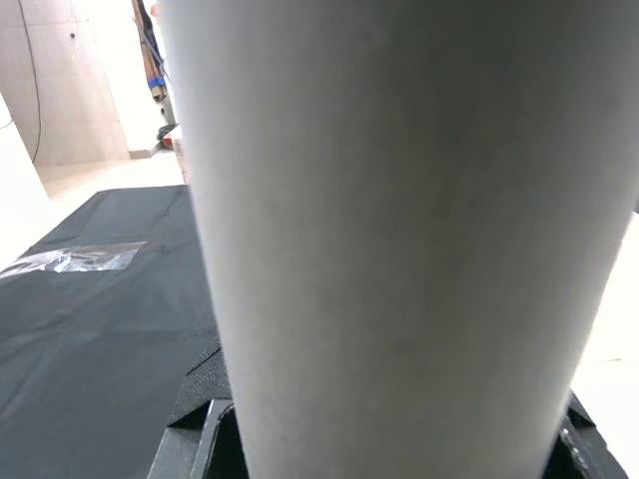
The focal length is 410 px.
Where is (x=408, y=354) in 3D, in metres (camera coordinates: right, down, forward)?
(0.011, 0.014, 0.048)

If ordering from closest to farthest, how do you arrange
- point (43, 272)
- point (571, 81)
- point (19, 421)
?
point (571, 81), point (19, 421), point (43, 272)

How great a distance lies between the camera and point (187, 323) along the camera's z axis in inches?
13.12

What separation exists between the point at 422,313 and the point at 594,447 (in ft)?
0.14

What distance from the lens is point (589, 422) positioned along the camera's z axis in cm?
6.4

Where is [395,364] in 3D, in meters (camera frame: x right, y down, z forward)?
(0.009, 0.016, 0.049)

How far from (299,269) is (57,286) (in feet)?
1.43

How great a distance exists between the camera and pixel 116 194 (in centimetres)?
59.3

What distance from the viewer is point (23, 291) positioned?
15.41 inches

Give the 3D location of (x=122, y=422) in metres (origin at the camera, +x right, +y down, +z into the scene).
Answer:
(-0.126, 0.120, 0.256)

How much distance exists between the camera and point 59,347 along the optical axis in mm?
320

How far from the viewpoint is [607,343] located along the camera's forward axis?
0.25 m

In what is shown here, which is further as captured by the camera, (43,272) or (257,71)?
(43,272)

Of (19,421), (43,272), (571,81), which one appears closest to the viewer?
(571,81)

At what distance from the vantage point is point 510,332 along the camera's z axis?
47 mm

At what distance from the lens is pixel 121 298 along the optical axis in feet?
1.21

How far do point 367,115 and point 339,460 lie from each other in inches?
1.87

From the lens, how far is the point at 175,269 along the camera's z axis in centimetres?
40.6

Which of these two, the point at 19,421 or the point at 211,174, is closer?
the point at 211,174

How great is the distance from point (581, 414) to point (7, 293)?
47.9 centimetres

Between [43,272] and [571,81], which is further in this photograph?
[43,272]

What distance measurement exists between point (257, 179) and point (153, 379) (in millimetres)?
287
